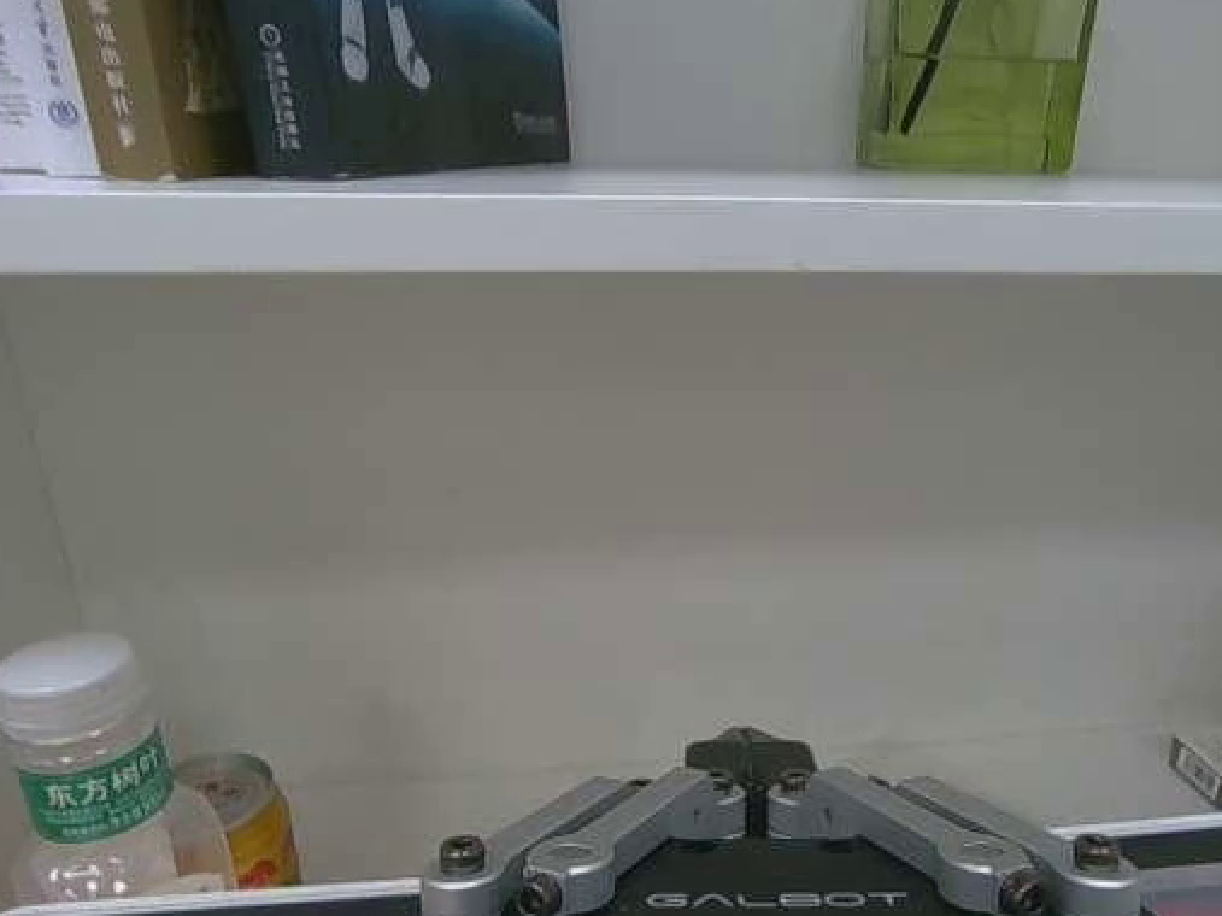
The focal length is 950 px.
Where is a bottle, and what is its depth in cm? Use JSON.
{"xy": [974, 30], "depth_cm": 41.5}
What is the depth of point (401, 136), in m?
0.29
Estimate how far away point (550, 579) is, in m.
0.53
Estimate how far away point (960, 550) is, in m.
0.56
